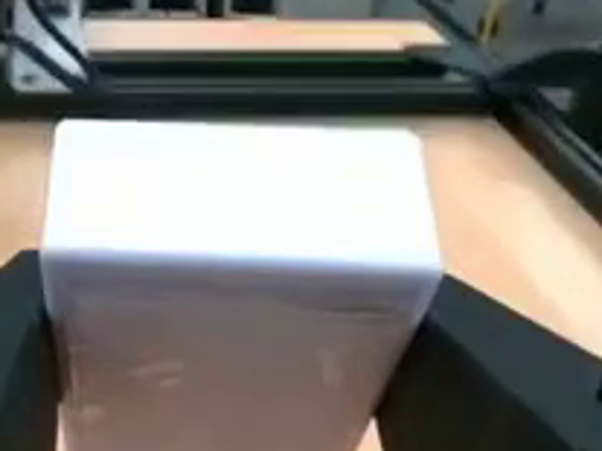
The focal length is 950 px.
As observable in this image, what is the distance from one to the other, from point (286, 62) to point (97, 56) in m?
0.135

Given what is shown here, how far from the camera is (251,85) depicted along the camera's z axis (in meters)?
0.631

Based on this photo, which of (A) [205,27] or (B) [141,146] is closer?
(B) [141,146]

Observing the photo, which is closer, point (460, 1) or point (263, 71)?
point (263, 71)

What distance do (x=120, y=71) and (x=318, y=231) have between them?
568mm

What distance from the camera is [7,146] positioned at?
553 millimetres

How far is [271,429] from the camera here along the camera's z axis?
10.4cm

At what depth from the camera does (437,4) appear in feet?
11.110

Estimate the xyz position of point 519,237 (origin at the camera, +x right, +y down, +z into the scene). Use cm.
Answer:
(11.4, 0.4, 54.4)

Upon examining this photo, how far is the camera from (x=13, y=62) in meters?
0.593

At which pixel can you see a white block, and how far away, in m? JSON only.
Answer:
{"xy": [245, 298], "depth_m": 0.083}

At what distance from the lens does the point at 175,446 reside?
0.106m

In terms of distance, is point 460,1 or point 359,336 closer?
point 359,336

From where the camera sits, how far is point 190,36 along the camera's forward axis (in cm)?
73.4

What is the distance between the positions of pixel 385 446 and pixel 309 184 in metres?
0.032

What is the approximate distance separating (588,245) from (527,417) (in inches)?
19.30

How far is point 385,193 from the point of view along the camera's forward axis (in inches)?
3.37

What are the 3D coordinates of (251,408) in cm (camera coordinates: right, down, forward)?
(-0.6, 1.8, 9.9)
